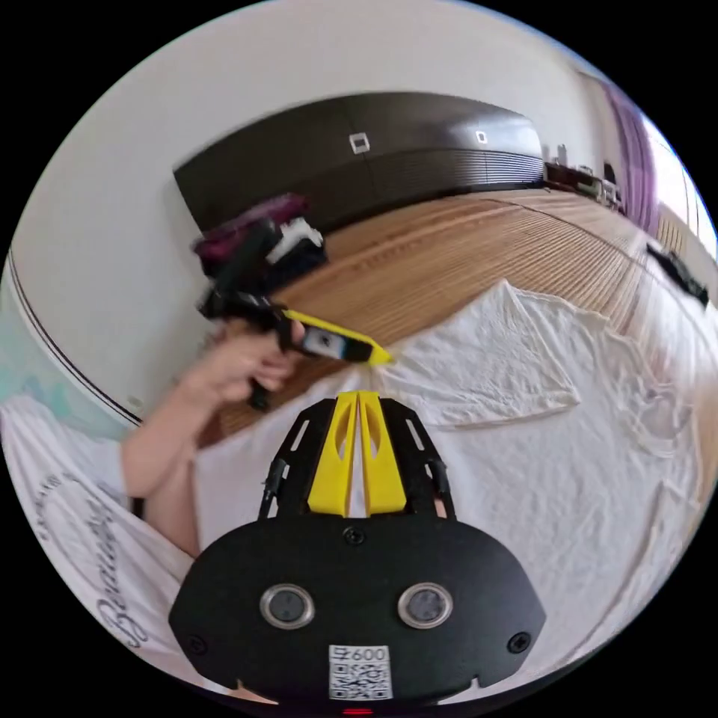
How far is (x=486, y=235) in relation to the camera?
488mm

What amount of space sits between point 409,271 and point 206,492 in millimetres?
635

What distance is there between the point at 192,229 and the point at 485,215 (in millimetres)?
1383

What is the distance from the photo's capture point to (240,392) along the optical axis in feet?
0.860

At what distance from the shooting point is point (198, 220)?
756mm

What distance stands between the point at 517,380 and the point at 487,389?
0.165ft

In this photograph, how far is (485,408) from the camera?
0.802 feet

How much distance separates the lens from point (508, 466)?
0.639 feet

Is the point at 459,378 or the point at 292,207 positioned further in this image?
the point at 292,207

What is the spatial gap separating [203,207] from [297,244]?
80.2cm

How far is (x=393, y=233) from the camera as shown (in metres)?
0.647

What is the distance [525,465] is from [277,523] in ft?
0.886

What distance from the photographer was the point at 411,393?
0.292 m

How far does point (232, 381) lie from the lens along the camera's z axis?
25.1 centimetres

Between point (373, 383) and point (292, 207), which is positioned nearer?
point (373, 383)

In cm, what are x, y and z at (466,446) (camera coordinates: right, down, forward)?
(13.1, 9.6, 22.8)

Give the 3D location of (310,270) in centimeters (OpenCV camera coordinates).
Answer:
(-17.0, -32.9, 65.7)

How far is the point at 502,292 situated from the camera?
0.336m

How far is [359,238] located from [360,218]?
44.2 centimetres

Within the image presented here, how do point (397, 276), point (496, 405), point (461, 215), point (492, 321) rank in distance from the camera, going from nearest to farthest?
point (496, 405) < point (492, 321) < point (397, 276) < point (461, 215)

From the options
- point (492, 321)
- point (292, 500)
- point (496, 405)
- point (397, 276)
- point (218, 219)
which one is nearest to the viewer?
point (292, 500)

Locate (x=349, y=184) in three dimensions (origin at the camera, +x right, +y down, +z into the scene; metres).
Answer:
(-0.057, -1.009, 0.900)

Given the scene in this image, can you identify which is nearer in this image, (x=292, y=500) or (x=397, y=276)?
(x=292, y=500)
